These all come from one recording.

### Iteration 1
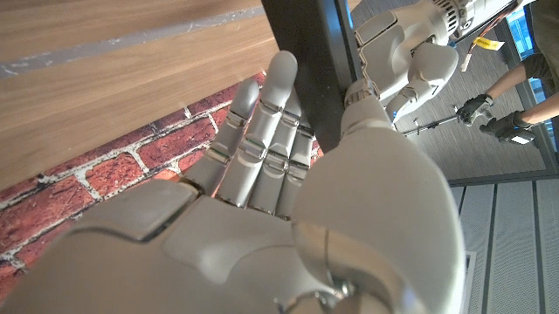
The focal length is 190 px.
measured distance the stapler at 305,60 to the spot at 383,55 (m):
0.175
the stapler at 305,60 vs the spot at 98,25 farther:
spot at 98,25

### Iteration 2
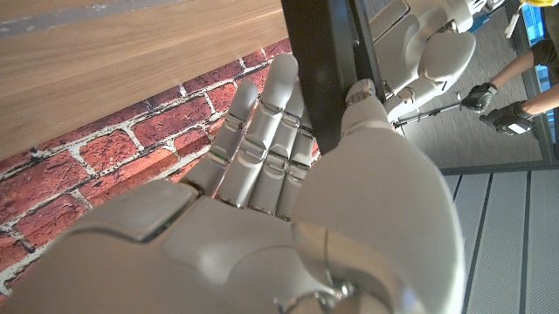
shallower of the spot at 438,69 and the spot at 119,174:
spot at 438,69
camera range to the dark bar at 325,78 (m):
0.107
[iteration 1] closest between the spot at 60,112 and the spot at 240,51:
spot at 60,112
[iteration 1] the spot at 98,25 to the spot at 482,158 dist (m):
2.297
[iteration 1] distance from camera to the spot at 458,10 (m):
0.214
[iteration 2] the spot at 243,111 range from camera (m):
0.117
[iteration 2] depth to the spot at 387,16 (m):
0.223
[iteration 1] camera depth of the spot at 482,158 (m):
1.593
